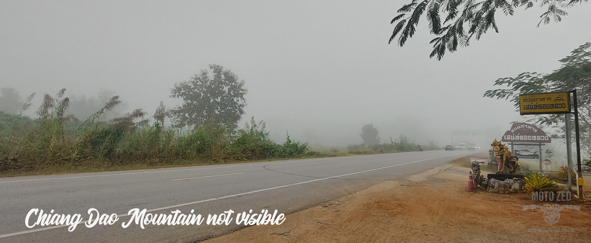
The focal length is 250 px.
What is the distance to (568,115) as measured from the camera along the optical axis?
279 inches

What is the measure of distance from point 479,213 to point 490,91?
9.41m

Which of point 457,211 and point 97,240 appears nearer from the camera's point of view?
point 97,240

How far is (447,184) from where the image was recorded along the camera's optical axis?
873 centimetres

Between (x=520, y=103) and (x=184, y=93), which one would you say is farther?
(x=184, y=93)

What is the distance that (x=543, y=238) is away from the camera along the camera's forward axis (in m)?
3.76

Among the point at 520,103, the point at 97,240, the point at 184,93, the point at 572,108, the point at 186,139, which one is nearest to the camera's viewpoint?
the point at 97,240

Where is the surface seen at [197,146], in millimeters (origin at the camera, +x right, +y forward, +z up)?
(-6375, 16203, -1630)

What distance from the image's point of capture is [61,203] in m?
4.95

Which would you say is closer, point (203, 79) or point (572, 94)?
point (572, 94)

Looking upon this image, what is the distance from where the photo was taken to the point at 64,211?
14.8 feet

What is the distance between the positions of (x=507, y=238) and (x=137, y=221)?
586 cm

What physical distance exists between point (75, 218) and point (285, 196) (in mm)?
4026

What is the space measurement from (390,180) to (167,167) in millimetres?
10782

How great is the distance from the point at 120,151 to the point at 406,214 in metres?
13.8

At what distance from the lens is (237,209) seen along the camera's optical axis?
16.3 feet

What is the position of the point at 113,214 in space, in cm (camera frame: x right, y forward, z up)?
(-325, 443, -167)

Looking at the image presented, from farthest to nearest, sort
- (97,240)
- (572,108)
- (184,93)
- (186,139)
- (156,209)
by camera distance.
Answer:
(184,93) → (186,139) → (572,108) → (156,209) → (97,240)

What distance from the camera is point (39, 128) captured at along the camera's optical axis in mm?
11758

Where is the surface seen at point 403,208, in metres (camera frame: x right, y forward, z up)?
(2.32, 5.32, -1.88)

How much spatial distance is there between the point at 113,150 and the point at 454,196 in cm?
1506

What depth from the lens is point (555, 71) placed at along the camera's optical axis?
9680 millimetres

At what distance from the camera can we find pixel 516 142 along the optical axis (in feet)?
43.1
